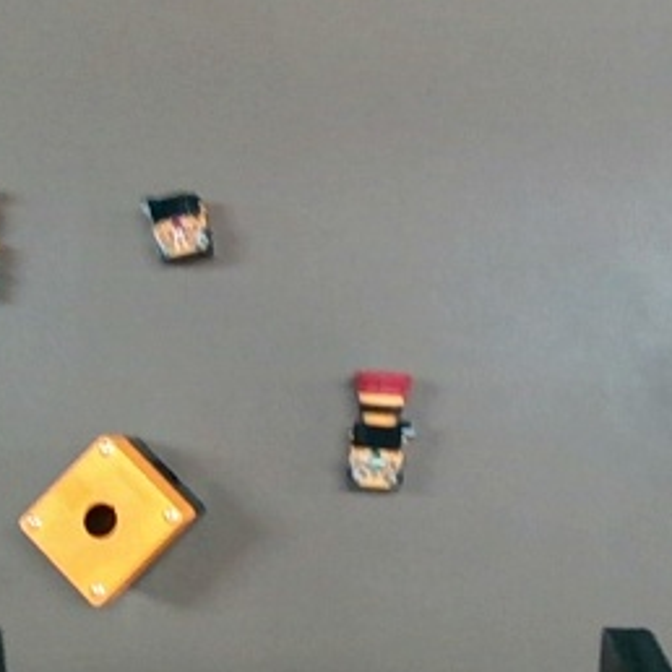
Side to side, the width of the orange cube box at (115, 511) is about 8.8 centimetres.
